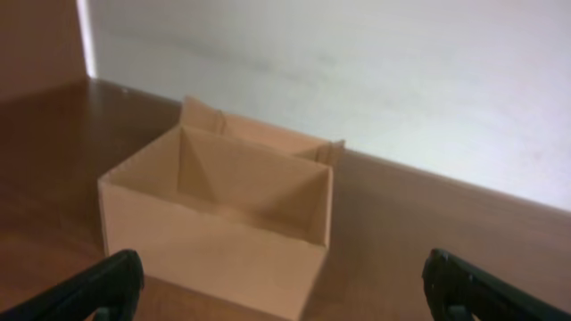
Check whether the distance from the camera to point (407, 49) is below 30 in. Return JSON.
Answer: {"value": true}
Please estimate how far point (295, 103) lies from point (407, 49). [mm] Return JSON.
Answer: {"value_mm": 235}
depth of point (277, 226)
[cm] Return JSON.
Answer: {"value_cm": 37.6}
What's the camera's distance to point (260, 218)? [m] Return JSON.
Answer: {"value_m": 0.383}
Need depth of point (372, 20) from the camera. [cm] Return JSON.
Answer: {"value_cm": 51.5}
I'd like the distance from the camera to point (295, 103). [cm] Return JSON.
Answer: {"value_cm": 61.6}
